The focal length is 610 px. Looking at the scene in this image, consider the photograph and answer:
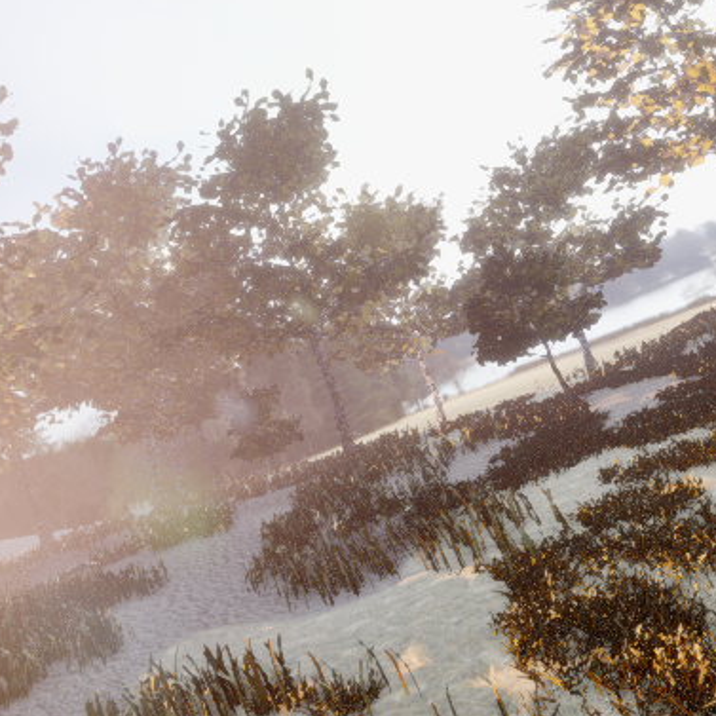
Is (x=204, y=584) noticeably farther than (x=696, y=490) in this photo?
Yes

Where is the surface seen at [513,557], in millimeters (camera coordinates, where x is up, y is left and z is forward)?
(-4553, -3387, 14555)

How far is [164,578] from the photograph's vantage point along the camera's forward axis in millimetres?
28288

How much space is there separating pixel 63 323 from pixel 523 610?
3745 cm

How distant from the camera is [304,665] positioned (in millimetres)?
12921

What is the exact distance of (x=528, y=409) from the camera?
35.6 meters

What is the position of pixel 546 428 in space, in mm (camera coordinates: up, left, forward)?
(-3098, -7942, 28243)

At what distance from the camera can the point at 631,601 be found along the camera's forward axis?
11.0 m

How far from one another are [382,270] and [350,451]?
13454 millimetres

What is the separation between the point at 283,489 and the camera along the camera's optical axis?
154 feet

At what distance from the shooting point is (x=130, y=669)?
16757mm

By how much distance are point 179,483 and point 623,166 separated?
47.9 metres

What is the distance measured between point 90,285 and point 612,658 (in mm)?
37253

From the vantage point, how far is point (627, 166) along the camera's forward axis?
49.3m

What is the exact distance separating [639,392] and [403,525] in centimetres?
1576

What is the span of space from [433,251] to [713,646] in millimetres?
49992

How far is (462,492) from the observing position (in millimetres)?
23255

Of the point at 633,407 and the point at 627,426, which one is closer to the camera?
the point at 627,426

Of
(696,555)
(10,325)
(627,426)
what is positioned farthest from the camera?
(10,325)

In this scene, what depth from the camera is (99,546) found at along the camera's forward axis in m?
49.2

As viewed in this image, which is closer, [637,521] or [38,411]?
[637,521]

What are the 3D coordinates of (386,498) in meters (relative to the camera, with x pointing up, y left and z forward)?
(-5.84, -0.94, 25.66)

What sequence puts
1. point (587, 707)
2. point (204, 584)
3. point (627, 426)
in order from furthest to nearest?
1. point (204, 584)
2. point (627, 426)
3. point (587, 707)
